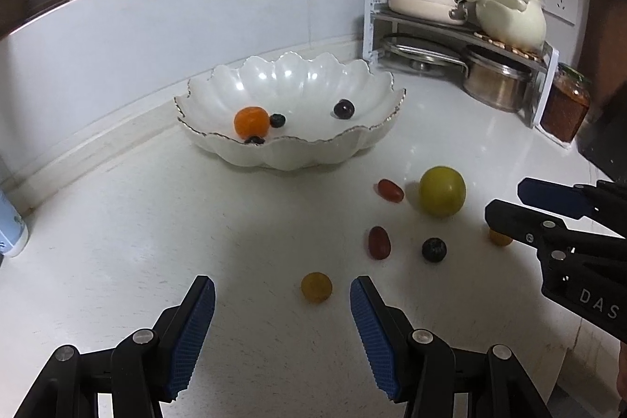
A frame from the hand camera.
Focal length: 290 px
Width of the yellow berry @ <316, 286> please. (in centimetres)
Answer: I'd say 2.2 centimetres.
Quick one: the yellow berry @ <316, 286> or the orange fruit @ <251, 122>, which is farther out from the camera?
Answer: Looks like the orange fruit.
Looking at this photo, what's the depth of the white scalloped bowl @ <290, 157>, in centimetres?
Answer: About 25.9 centimetres.
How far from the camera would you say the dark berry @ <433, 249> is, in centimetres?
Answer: The camera is 21.3 centimetres from the dark berry @ <433, 249>.
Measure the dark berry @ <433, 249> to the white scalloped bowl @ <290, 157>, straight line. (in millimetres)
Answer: roughly 150 millimetres
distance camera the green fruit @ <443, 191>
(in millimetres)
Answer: Looks like 228 millimetres.
